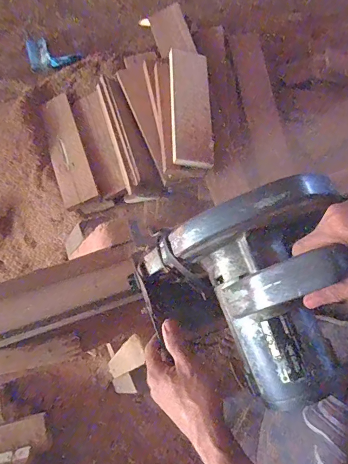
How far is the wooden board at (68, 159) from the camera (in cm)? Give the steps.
Edges: (49, 100), (84, 204)
Real size ≈ 36.3 cm
Apparent size = √((84 - 49)² + (204 - 100)²) = 110 px
Focal length ≈ 360 px
Distance = focal length × real size / apparent size = 360 × 36.3 / 110 = 118.8 cm
